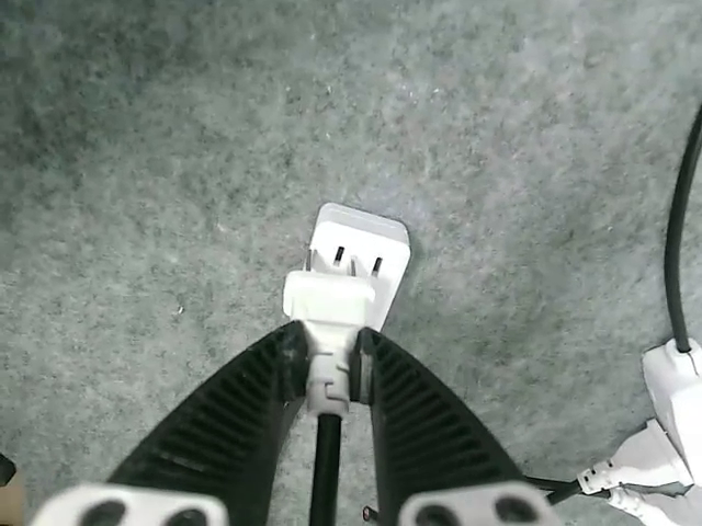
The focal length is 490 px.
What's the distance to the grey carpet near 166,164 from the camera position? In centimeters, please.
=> About 16 cm
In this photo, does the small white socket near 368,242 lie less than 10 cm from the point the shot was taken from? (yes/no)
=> No
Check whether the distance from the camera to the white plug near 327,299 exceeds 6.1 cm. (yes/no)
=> Yes
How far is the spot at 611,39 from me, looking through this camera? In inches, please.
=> About 6 in
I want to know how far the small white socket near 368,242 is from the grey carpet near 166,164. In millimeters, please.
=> About 68 mm
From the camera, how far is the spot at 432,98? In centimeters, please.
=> About 15 cm
